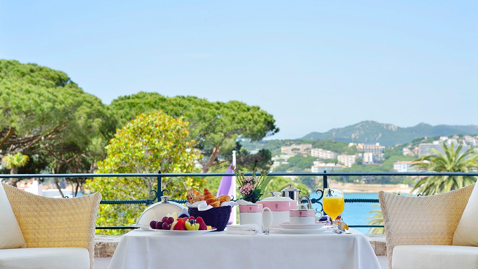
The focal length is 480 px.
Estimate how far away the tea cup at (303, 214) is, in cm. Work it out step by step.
Edges: (289, 213), (322, 213)
Physical size ≈ 11.5 cm
Apparent size = 322 − 289 = 33 px
Distance = focal length × physical size ÷ apparent size = 480 × 11.5 ÷ 33 = 167.3 cm
